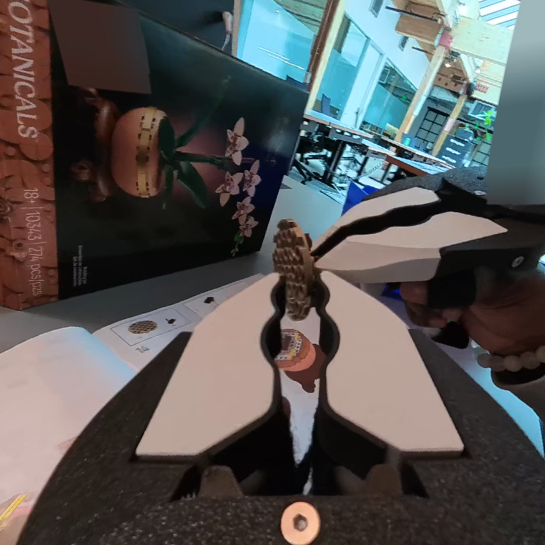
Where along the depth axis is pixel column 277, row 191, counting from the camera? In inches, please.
15.5 inches from the camera.
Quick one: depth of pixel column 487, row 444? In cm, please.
It's roughly 5.8 centimeters from the lens.
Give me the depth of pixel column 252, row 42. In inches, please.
It's about 190.3 inches away.
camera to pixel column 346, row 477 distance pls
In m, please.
Pixel column 346, row 477 sits about 0.185 meters away.
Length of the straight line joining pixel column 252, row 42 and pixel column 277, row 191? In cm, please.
The distance is about 540.3 centimeters.
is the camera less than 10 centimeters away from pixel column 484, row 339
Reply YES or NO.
NO
